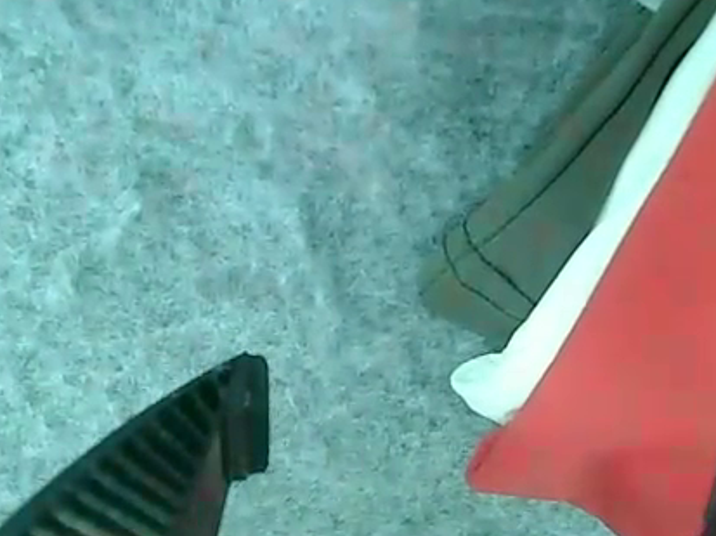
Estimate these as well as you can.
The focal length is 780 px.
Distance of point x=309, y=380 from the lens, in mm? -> 192 mm from the camera.
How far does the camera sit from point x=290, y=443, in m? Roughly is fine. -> It's about 0.20 m away.
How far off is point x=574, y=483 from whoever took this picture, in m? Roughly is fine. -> Maybe 0.16 m.
